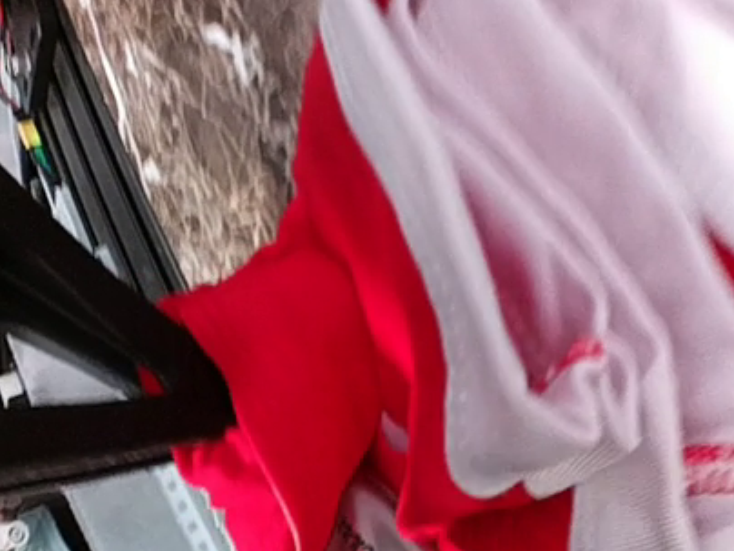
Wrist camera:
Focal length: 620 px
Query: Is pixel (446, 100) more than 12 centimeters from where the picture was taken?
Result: No
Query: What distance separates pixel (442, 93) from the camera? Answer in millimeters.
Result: Approximately 78 millimeters.
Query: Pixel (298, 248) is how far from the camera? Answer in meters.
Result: The depth is 0.130 meters.
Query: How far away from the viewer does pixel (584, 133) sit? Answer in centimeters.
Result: It's about 7.0 centimeters away.
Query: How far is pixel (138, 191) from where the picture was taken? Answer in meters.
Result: It's roughly 0.221 meters from the lens.
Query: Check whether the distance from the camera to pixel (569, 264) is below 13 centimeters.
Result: Yes
